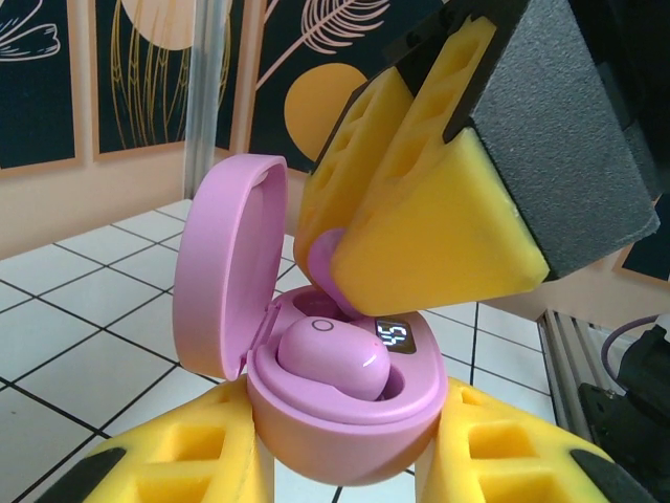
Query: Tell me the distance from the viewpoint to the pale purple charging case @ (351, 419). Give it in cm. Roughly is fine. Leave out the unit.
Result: 7
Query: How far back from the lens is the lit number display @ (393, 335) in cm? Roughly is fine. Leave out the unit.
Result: 9
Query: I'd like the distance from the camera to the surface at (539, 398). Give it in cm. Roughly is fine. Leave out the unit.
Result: 50
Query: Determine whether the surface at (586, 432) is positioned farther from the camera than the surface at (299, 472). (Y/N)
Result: Y
